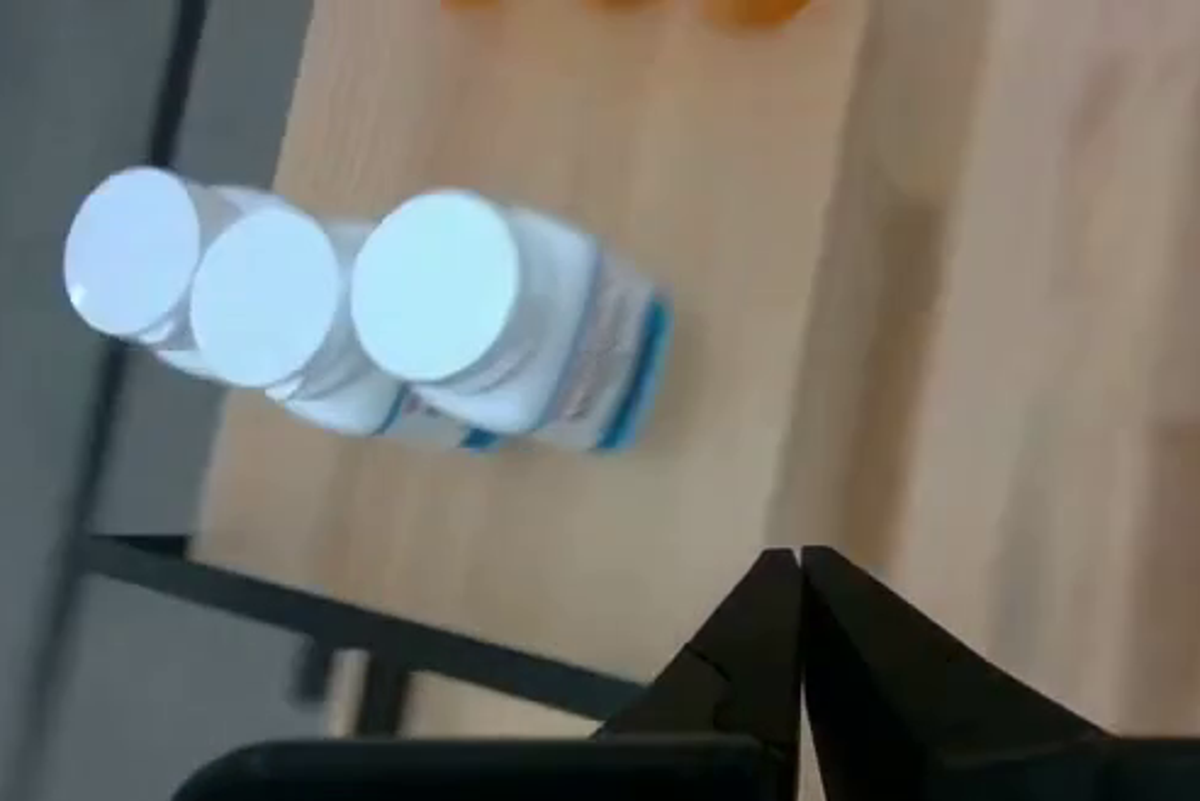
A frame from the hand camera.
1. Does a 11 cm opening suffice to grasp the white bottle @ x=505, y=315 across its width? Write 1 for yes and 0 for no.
1
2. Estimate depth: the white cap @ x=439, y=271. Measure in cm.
The camera is 15 cm from the white cap @ x=439, y=271.
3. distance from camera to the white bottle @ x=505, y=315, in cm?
15 cm, roughly.
